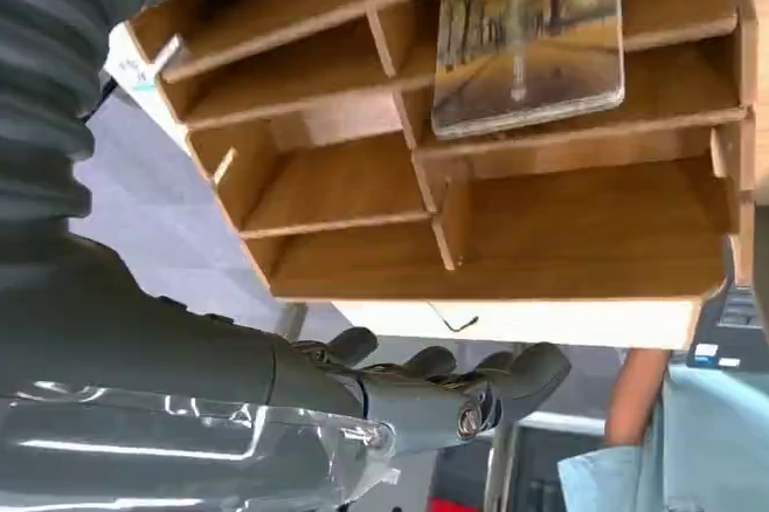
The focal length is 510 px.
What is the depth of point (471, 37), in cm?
15.8
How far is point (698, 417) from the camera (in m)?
0.732
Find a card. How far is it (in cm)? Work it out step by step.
Location: (527, 46)
Edge pixels: (436, 58), (621, 25)
Span in pixels = √((621 − 436)² + (58 − 25)²) = 188 px
Physical span ≈ 5.6 cm
Depth = focal length × physical span / span in pixels = 510 × 5.6 / 188 = 15.2 cm
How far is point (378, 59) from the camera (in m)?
0.182
